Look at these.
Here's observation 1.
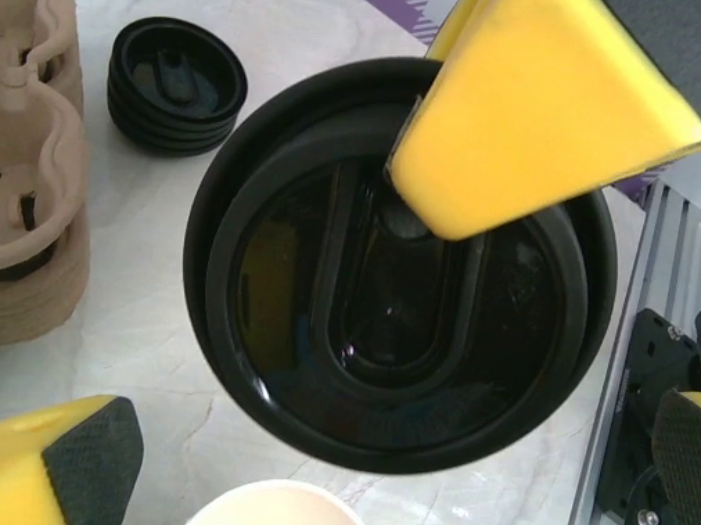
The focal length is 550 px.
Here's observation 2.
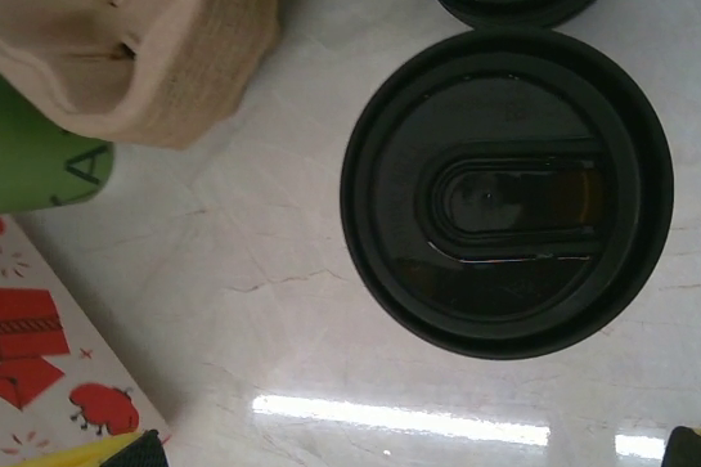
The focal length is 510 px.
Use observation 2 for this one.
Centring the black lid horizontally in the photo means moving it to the left.
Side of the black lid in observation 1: left.
